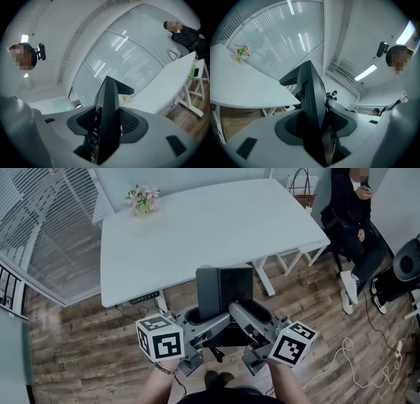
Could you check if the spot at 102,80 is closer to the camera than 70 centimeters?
no

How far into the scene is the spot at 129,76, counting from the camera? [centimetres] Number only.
81.9

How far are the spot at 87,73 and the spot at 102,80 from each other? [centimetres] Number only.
46.3

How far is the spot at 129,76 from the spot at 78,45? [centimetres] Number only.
190.5

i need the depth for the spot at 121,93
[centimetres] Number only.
15.8

